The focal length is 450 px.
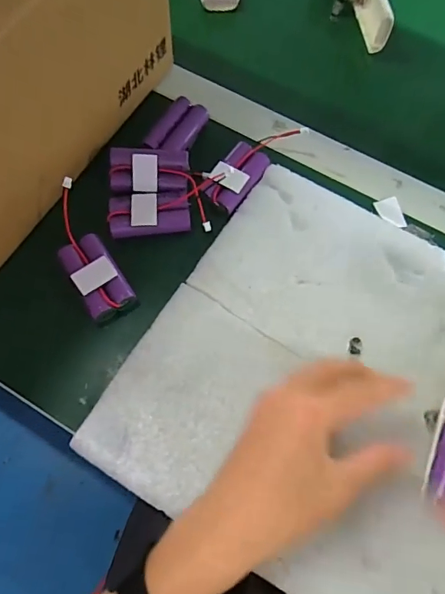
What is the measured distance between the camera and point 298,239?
0.367 m

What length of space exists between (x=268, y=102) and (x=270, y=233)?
241 millimetres

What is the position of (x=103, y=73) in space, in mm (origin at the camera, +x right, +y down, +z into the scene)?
(-94, -178, 356)

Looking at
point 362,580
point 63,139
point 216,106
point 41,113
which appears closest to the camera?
point 362,580

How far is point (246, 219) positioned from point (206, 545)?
0.243 m

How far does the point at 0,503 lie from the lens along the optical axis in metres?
1.037

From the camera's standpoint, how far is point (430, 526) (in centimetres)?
28.0

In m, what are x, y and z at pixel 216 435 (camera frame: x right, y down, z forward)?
(-0.004, 0.095, 0.307)

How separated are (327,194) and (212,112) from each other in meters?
0.140

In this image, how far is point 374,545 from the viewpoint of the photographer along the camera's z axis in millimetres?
285

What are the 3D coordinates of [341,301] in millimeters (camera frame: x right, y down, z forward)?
(94, 3, 352)

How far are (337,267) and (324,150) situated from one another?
0.398ft

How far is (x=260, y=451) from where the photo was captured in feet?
0.804

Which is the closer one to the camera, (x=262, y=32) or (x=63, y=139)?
(x=63, y=139)

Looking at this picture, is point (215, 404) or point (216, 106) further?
point (216, 106)

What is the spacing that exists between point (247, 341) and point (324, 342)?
6.1 centimetres

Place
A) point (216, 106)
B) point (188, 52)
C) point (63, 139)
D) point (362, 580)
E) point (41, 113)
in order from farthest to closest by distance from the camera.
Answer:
point (188, 52) → point (216, 106) → point (63, 139) → point (41, 113) → point (362, 580)

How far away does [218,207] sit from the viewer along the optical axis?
0.376m

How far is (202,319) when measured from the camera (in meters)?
0.336

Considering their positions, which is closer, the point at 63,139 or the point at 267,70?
the point at 63,139

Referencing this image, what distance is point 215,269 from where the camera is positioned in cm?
35.5

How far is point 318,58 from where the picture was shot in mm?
511

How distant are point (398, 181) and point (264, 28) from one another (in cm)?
24.4
